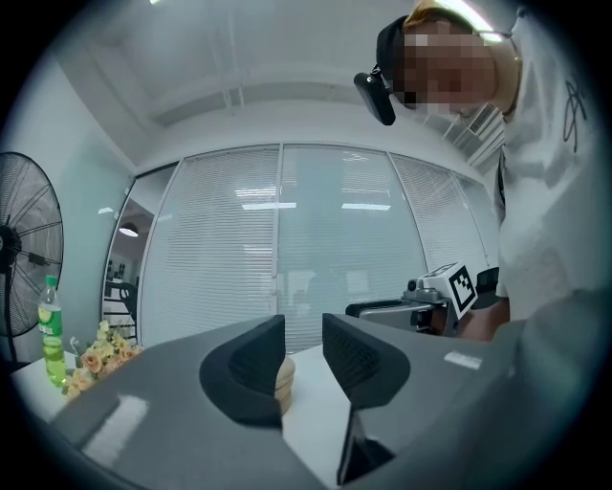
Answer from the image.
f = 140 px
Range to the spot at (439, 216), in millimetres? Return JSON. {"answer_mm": 1045}
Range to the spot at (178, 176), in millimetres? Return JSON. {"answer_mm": 1054}
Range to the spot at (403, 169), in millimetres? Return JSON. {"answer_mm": 1196}
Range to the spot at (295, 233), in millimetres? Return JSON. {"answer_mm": 909}
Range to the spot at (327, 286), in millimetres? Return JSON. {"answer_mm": 815}
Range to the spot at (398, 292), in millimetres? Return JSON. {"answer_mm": 821}
